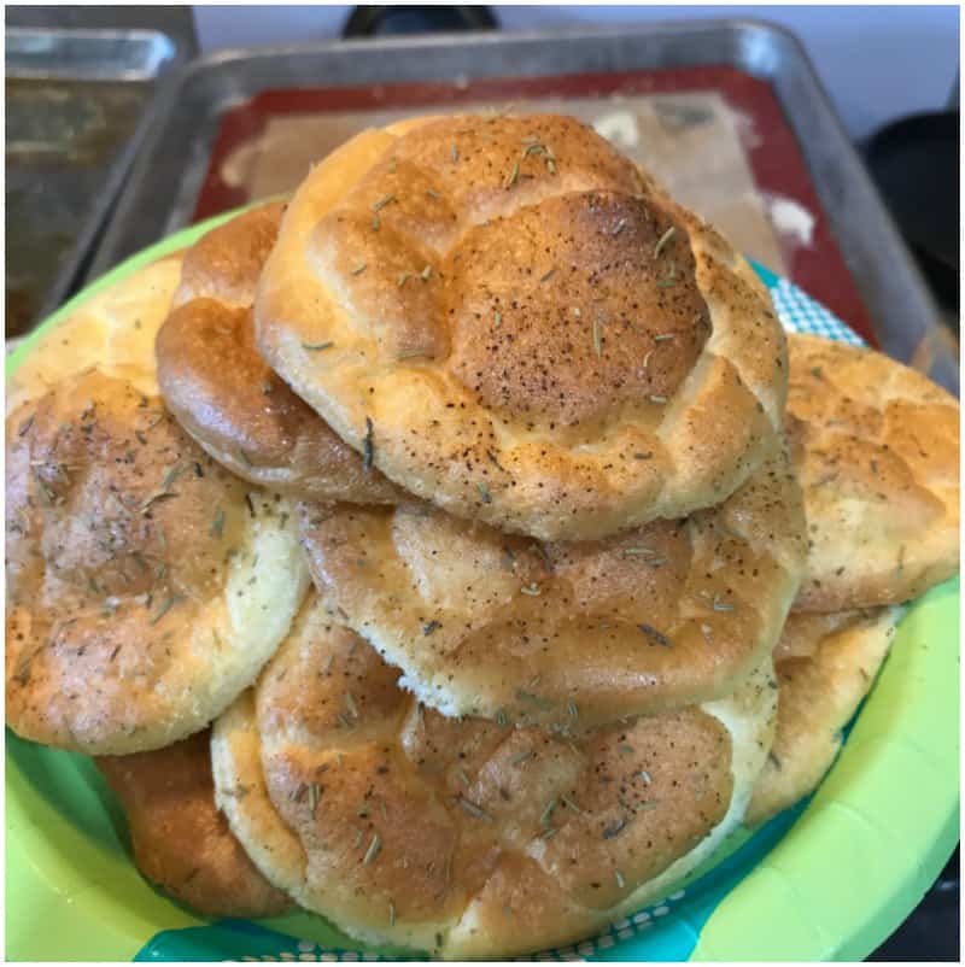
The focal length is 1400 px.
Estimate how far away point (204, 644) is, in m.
0.343
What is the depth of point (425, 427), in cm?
31.7
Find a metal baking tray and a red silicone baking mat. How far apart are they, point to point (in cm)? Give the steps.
Metal baking tray: at (549, 57), depth ~ 63.3 cm
Red silicone baking mat: at (633, 110), depth ~ 62.2 cm
Gap across the image ~ 4.6 cm
Depth gap = 63.3 - 62.2 = 1.1 cm
Straight-line distance = sqrt(gap across the image**2 + depth gap**2) = sqrt(4.6**2 + 1.1**2) = 4.7 cm
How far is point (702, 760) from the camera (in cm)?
34.8
